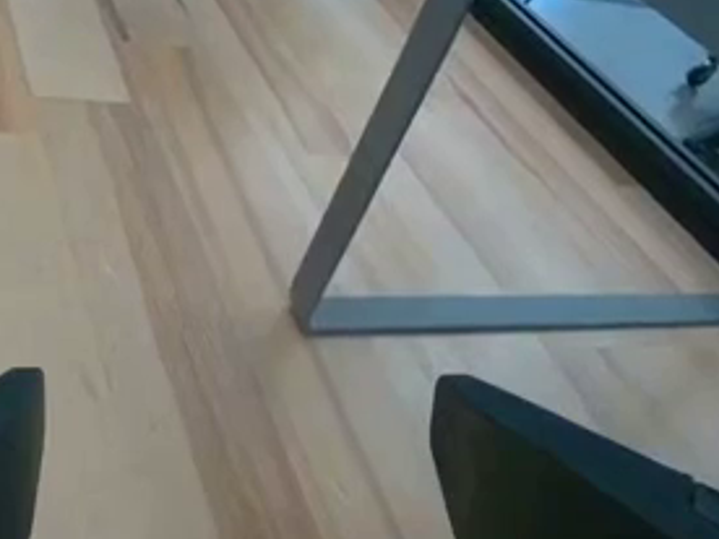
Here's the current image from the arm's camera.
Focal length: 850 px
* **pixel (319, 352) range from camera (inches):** 10.8
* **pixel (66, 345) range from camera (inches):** 9.2
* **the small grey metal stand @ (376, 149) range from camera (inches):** 9.3
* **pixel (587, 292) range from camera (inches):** 14.1
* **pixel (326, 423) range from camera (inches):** 9.9
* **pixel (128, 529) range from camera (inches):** 7.9
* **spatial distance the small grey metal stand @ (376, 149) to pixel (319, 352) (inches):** 2.8
